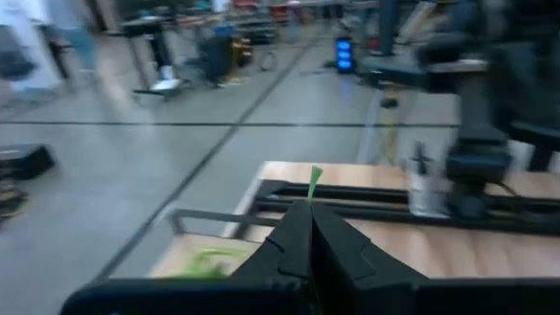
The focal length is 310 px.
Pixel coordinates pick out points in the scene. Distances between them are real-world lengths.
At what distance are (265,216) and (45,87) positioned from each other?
5296 millimetres

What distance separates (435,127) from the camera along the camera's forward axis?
104.36 inches

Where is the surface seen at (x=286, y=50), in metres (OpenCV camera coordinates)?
(0.119, -1.922, 5.575)

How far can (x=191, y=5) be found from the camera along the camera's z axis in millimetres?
4615

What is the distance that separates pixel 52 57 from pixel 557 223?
18.472 feet

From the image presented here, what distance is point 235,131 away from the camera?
3.06 meters

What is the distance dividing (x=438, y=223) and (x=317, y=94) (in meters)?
3.28

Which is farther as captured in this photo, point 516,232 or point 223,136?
point 223,136

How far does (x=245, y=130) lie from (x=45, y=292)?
1955mm

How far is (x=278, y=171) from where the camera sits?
72.1 centimetres

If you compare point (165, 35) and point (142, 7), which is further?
point (165, 35)

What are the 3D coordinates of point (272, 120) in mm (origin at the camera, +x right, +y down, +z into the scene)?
(-79, -381, 3183)

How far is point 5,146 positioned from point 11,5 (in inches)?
94.21

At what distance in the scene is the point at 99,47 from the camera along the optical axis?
205.39 inches

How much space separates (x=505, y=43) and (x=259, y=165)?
220.1 centimetres

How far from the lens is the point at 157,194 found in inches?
89.29

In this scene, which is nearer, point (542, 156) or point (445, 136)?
point (542, 156)

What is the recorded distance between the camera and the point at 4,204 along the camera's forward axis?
234.0 cm

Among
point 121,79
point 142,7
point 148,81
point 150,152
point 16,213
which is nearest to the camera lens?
point 16,213

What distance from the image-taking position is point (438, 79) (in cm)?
35.2

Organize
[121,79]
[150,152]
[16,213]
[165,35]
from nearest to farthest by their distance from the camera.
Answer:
[16,213]
[150,152]
[165,35]
[121,79]

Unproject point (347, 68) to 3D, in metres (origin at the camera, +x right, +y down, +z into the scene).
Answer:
(0.935, -1.225, 4.274)

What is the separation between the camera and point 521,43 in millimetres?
295
